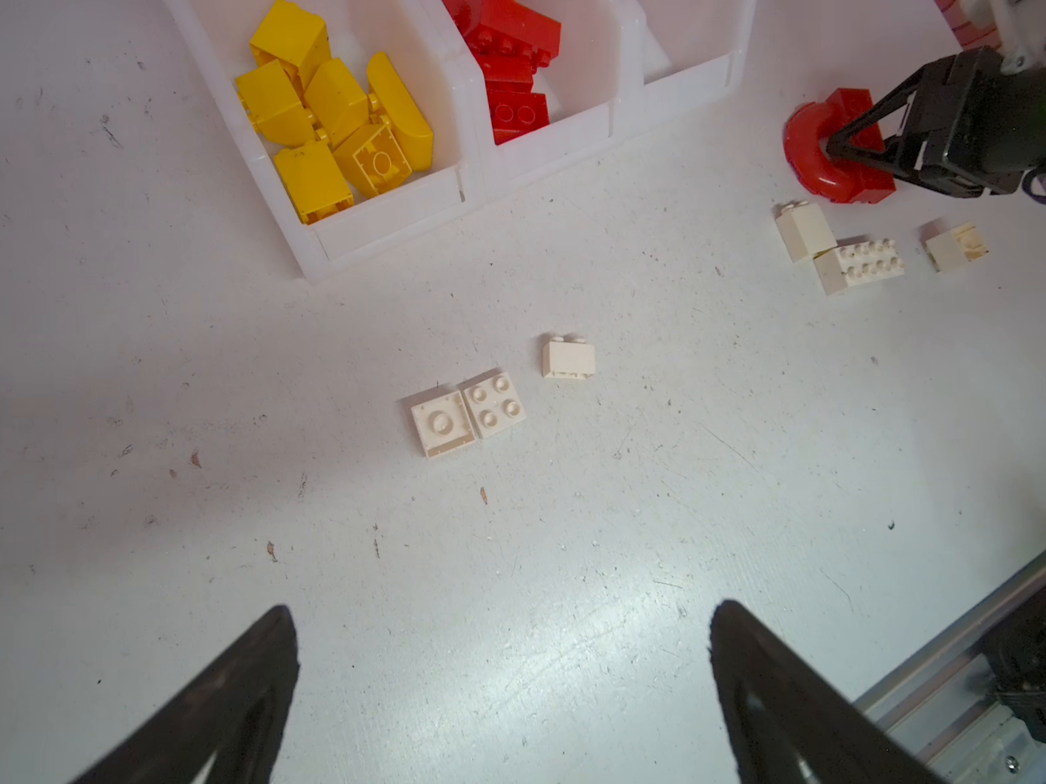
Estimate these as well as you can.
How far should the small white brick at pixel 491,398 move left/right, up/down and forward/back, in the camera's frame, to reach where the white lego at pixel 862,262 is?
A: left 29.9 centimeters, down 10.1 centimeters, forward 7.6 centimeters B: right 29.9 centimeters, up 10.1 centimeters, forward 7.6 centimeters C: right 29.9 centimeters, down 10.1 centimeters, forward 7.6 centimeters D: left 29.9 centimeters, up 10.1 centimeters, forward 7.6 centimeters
B
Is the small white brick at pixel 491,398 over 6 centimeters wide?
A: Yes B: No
B
